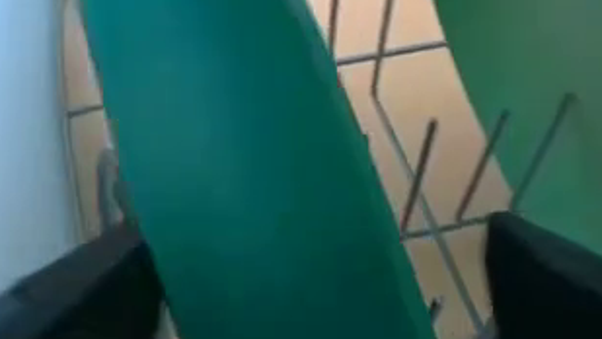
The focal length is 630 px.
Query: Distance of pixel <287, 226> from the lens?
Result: 3.2in from the camera.
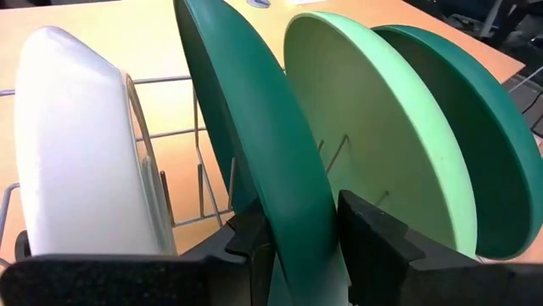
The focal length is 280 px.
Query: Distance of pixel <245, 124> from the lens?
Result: 3.2in from the camera.
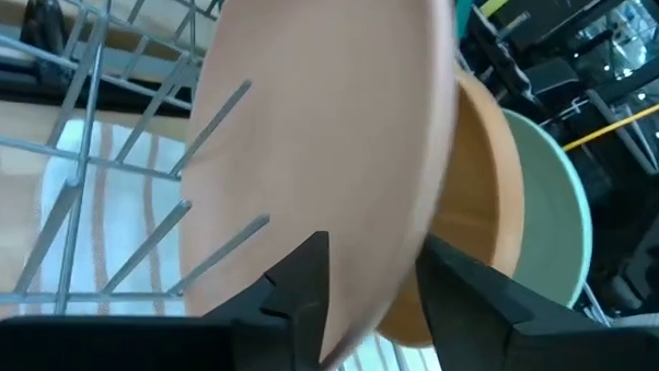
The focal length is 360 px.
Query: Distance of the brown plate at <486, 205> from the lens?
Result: 6.6in from the camera.
